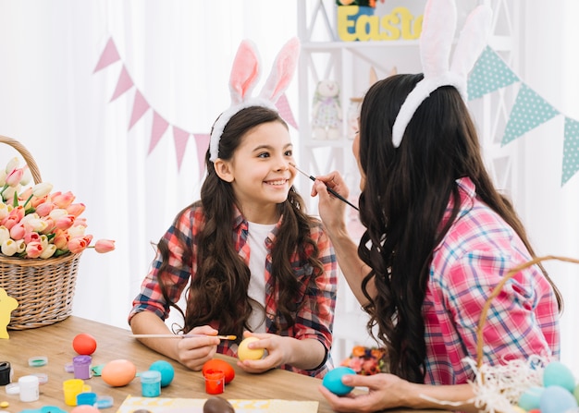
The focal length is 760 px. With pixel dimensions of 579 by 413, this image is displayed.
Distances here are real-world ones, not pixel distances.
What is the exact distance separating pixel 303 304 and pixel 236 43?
5.42 feet

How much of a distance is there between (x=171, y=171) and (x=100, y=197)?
13.9 inches

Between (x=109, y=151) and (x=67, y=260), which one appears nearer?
(x=67, y=260)

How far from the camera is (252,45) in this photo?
1.84 meters

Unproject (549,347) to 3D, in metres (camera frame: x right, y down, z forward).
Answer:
(0.47, 0.26, 1.38)

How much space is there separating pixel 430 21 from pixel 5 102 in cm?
240

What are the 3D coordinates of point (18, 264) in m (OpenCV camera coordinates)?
(-0.60, 0.13, 1.68)

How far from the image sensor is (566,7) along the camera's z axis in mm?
2586

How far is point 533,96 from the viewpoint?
2439 millimetres

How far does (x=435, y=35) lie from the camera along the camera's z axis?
1.36m

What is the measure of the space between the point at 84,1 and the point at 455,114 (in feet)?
7.91

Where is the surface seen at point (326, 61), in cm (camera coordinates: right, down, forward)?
(16, -60, 316)

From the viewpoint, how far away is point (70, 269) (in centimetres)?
179

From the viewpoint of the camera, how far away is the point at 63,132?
3406mm

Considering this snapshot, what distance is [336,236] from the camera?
1.85 meters

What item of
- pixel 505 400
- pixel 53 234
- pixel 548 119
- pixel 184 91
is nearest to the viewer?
pixel 505 400

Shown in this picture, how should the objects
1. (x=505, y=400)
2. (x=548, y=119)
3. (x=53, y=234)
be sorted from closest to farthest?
(x=505, y=400) < (x=53, y=234) < (x=548, y=119)

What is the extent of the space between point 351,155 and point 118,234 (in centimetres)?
116

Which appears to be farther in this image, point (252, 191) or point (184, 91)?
point (184, 91)

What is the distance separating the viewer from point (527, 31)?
2.69m

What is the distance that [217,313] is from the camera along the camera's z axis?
1.85m

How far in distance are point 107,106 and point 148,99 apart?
20cm

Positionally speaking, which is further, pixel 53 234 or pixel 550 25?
pixel 550 25
